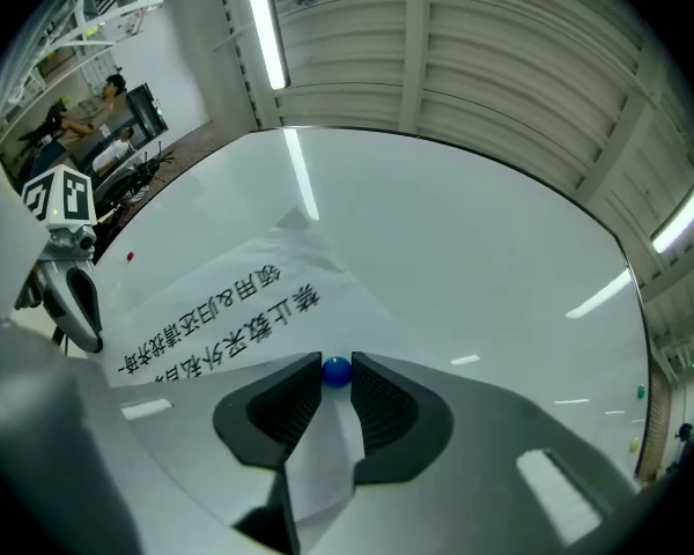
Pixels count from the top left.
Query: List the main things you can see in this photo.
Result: A gripper holding a small blue ball-like object, a whiteboard, a sheet with Chinese writing, another gripper with a black-and-white marker cube, ceiling lights and people in the background.
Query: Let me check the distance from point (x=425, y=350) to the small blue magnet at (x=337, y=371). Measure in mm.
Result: 59
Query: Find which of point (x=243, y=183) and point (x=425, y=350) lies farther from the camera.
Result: point (x=243, y=183)
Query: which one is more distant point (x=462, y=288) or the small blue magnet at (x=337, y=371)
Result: point (x=462, y=288)
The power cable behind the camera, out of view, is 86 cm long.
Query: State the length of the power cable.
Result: 86 cm
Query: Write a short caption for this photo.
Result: Gripper at work over a whiteboard
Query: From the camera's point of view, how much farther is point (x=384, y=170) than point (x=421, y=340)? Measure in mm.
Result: 114
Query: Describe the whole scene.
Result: A fisheye view looks past a gripper's dark jaws, which hold a small round blue object, towards a glossy white board with a sheet of Chinese writing on it. Another gripper with a black-and-white marker cube is at the left, and people are visible in the background at the upper left. Bright tube lights hang from a pale ribbed ceiling.
